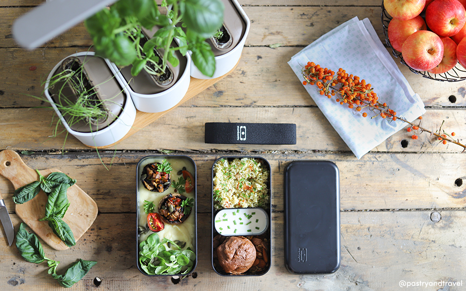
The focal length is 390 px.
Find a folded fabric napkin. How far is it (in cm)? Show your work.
Position in the image: (368, 67)
Endpoints: (331, 30), (389, 136)
Size in the image = √((389 - 331)² + (136 - 30)²) = 121 px
Physical size ≈ 19.5 cm
Depth = focal length × physical size / size in the image = 390 × 19.5 / 121 = 62.9 cm
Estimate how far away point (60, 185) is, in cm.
58.7
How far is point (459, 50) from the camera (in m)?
0.571
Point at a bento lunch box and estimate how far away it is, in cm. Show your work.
Position in the image: (241, 218)
Endpoints: (241, 156), (241, 275)
Size in the image = 275 - 156 = 119 px
Physical size ≈ 18.4 cm
Depth = focal length × physical size / size in the image = 390 × 18.4 / 119 = 60.3 cm
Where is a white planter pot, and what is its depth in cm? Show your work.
Position in the image: (110, 129)
Endpoints: (57, 64), (121, 138)
Size in the image = √((121 - 57)² + (138 - 64)²) = 98 px
Physical size ≈ 14.0 cm
Depth = focal length × physical size / size in the image = 390 × 14.0 / 98 = 55.7 cm
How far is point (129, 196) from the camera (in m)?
0.617
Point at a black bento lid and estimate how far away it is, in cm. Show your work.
Position in the image: (312, 218)
Endpoints: (311, 160), (312, 273)
Size in the image = √((312 - 311)² + (273 - 160)²) = 113 px
Physical size ≈ 17.7 cm
Depth = focal length × physical size / size in the image = 390 × 17.7 / 113 = 61.1 cm
